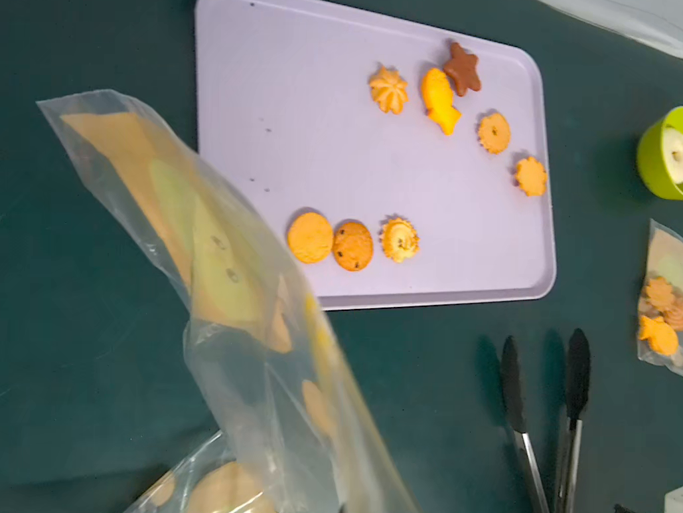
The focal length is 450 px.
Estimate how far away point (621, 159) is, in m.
0.584
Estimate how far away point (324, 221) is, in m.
0.403
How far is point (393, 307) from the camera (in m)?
0.431
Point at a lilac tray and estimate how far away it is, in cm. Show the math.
Position in the image: (283, 101)
Edge pixels: (370, 11), (381, 307)
Size in pixels = sqrt((381 - 370)^2 + (307 - 11)^2) = 296 px
Physical size: about 27.3 cm
Depth = focal length * physical size / size in pixels = 450 * 27.3 / 296 = 41.5 cm
